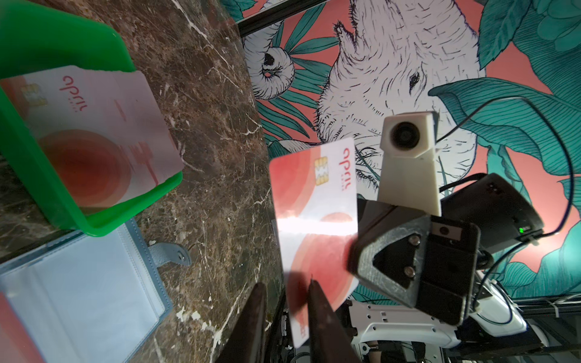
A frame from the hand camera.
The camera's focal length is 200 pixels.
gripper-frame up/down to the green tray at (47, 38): 4 in up
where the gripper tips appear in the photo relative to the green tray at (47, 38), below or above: below
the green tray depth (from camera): 6 in
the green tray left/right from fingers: 6 in left
